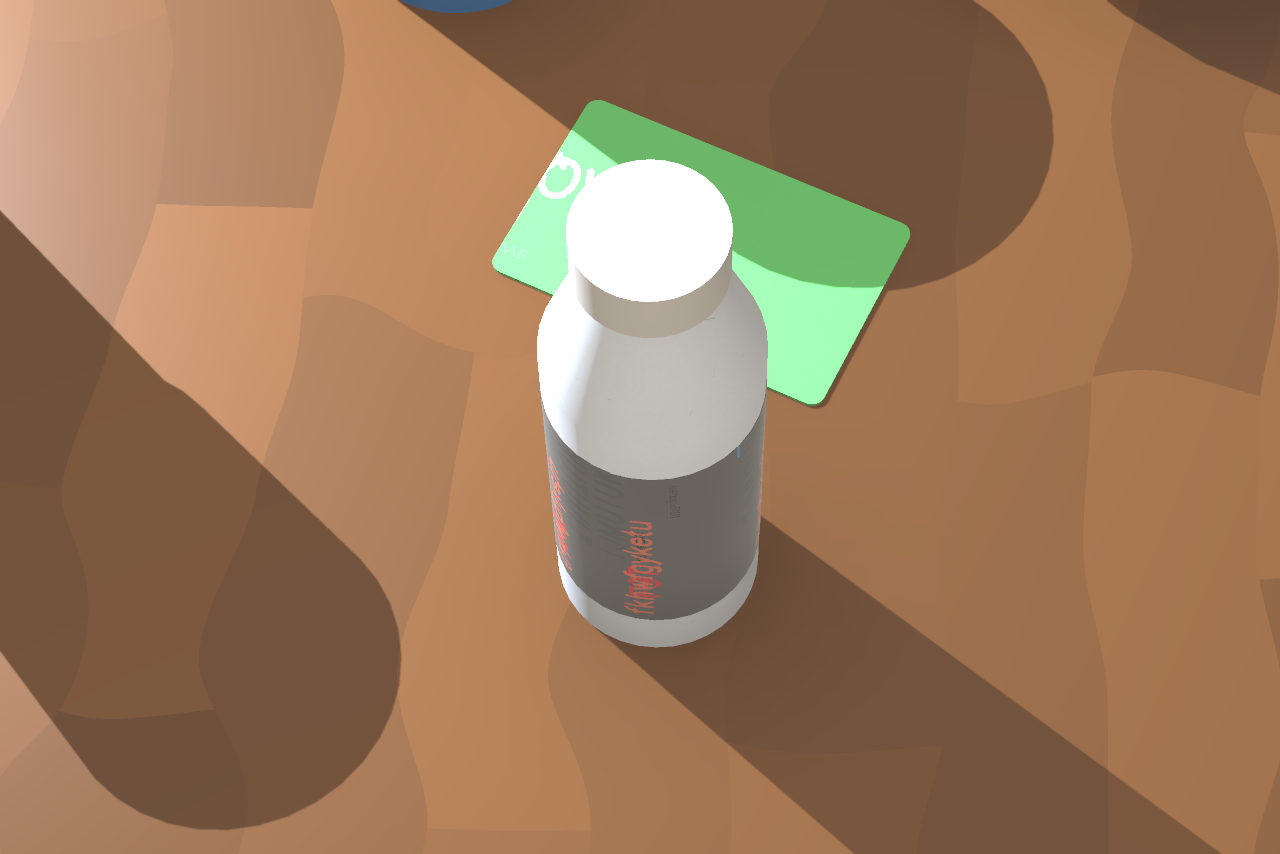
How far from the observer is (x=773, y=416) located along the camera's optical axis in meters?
0.634

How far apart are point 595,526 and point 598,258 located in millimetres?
85

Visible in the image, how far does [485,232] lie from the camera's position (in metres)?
0.658

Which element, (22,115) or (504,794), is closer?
(504,794)

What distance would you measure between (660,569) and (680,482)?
39mm

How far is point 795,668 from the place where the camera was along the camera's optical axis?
0.605 m

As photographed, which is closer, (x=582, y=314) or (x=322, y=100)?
(x=582, y=314)

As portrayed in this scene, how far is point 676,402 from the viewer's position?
0.516 metres

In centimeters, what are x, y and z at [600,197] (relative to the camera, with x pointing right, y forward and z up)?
(-0.7, 50.0, 4.1)

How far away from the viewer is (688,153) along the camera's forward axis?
66.7 cm

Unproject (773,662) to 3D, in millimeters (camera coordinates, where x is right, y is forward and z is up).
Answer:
(29, 606, -52)

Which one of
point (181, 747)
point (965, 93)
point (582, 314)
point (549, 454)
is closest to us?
point (582, 314)

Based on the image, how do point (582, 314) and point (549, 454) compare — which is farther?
point (549, 454)

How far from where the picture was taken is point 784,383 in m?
0.637

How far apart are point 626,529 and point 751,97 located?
159 millimetres

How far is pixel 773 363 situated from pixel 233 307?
12.7cm

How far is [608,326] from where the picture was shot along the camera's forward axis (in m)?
0.501

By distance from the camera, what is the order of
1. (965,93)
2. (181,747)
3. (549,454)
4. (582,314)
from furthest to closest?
(965,93), (181,747), (549,454), (582,314)

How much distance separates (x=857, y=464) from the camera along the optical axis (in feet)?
2.060

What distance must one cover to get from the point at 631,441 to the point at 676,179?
53 millimetres

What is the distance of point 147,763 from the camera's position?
23.51 inches

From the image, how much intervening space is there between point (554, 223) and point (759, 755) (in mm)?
142

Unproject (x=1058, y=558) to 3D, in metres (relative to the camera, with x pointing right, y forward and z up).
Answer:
(0.093, 0.616, -0.029)
